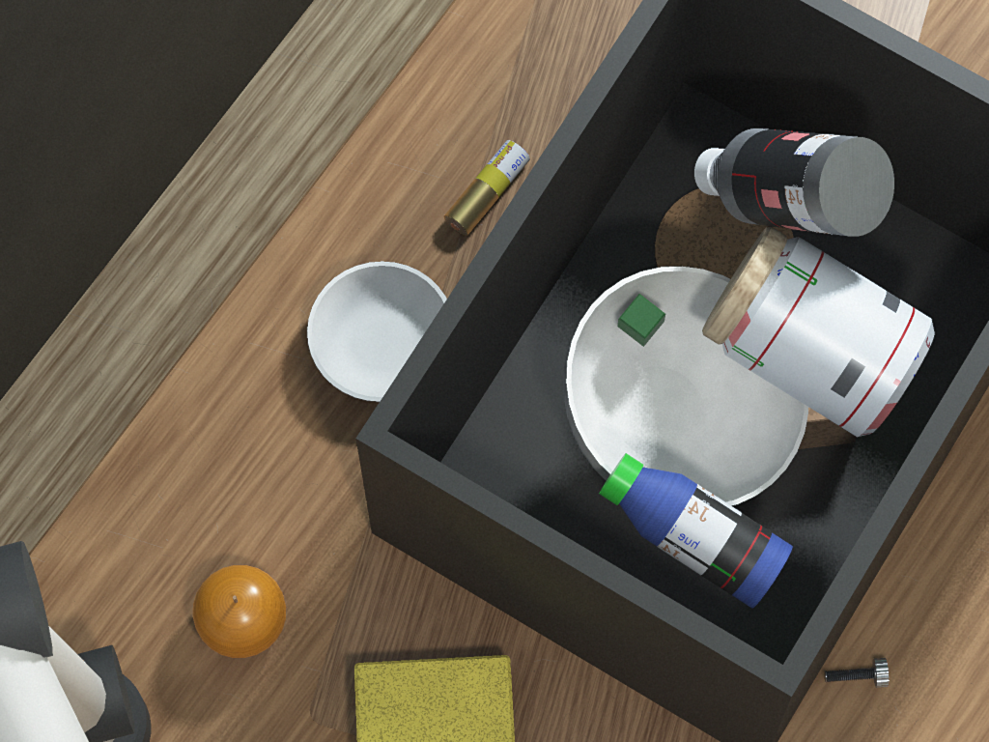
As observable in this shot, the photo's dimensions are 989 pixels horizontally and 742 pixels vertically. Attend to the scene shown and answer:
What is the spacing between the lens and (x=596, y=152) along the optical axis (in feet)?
6.56

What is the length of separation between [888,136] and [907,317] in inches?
7.22

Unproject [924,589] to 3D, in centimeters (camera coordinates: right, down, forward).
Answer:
(28.4, 14.4, 205.7)

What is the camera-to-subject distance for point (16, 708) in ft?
4.81

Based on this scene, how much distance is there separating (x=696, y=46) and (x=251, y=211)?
81.6 centimetres

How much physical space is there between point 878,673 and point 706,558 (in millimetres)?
198

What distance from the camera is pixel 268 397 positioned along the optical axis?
6.890 feet

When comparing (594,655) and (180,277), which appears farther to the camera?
(180,277)

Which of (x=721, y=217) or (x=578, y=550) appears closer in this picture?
(x=578, y=550)

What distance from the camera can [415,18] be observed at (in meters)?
2.89

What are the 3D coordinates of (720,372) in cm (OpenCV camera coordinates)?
(14.7, 0.1, 202.4)

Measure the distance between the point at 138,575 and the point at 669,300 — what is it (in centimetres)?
39.6

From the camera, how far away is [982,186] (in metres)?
2.04

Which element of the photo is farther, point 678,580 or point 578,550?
point 678,580

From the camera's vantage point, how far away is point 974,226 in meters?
2.10

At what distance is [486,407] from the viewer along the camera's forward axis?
2.09 meters

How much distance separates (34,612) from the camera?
1469 millimetres
